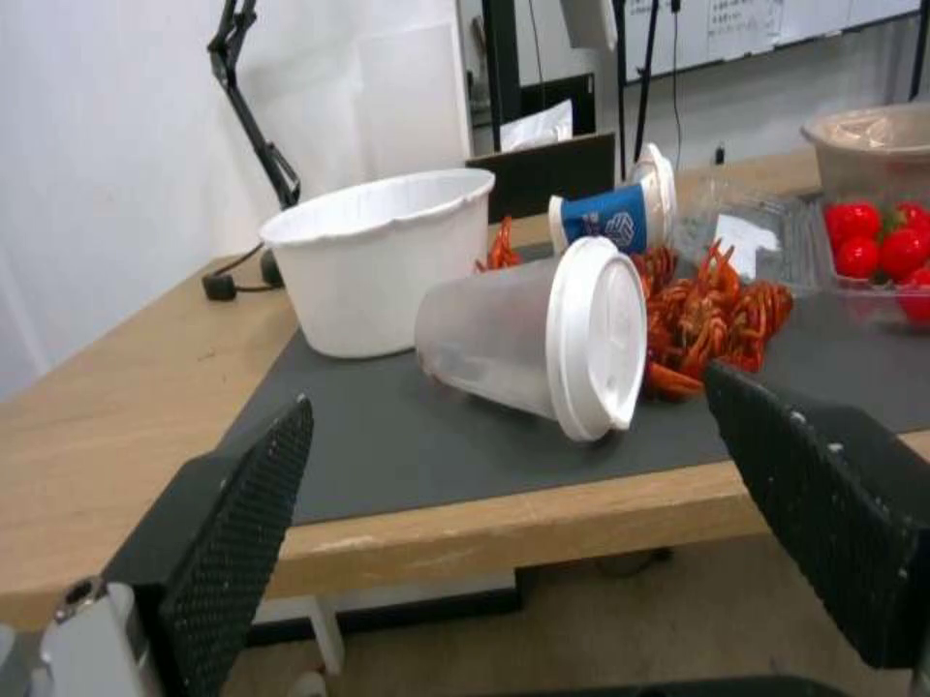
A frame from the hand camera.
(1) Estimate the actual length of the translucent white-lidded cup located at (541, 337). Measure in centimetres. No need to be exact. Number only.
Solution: 13
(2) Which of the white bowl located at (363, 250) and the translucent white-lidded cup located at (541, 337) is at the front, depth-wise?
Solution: translucent white-lidded cup
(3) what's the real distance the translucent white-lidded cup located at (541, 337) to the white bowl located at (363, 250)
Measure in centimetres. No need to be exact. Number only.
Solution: 18
